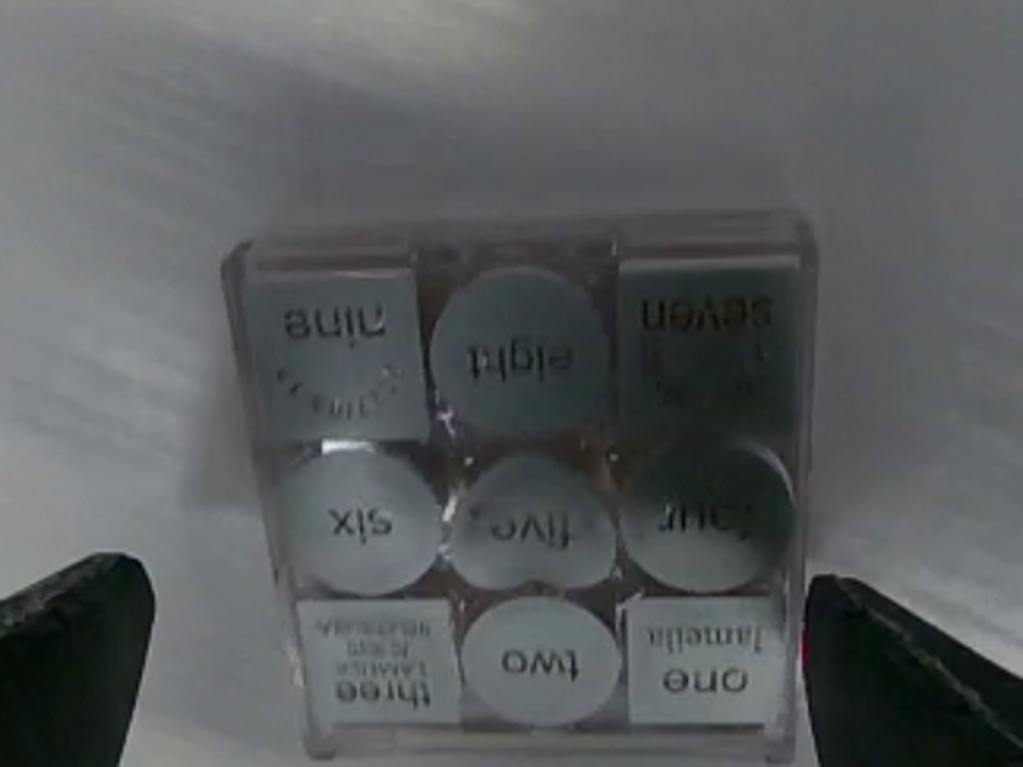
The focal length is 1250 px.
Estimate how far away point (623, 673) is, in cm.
16.0
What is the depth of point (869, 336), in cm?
14.4
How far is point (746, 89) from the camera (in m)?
0.133
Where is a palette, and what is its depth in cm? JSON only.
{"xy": [528, 430], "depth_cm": 14.4}
